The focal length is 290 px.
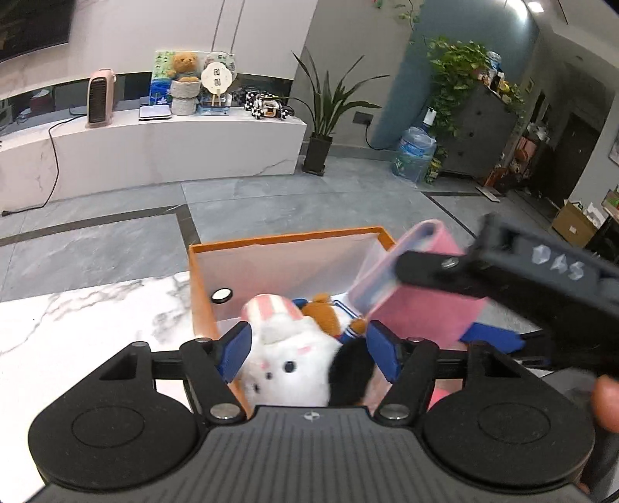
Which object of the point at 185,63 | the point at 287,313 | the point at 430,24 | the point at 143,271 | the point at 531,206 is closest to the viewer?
the point at 287,313

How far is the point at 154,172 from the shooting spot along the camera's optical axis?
1.12m

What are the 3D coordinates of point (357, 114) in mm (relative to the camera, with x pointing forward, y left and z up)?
(1805, -317, 997)

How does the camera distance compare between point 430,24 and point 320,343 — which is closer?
point 320,343

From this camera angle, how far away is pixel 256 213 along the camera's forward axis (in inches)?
47.52

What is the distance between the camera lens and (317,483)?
0.134ft

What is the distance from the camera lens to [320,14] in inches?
45.82

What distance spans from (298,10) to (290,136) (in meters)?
0.73

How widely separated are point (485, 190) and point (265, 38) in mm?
2627

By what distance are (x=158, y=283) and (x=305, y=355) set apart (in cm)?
23.7

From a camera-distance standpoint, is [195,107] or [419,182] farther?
[419,182]

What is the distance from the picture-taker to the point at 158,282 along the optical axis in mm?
320

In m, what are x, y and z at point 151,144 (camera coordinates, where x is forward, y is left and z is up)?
(1.026, 0.680, 0.487)

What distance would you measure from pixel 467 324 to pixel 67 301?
0.42 meters

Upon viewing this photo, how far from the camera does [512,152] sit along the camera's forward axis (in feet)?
10.82

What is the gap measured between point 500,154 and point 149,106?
3.22m

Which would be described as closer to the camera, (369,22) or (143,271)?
(143,271)

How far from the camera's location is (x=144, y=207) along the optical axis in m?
1.03

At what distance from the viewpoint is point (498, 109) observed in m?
1.98

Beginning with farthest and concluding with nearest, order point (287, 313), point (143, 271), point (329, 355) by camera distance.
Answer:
point (143, 271), point (287, 313), point (329, 355)

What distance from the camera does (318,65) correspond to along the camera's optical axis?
4.617ft

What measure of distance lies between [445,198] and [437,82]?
94.0 cm

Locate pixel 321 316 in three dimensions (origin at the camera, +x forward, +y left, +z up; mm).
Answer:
(245, -9, -49)
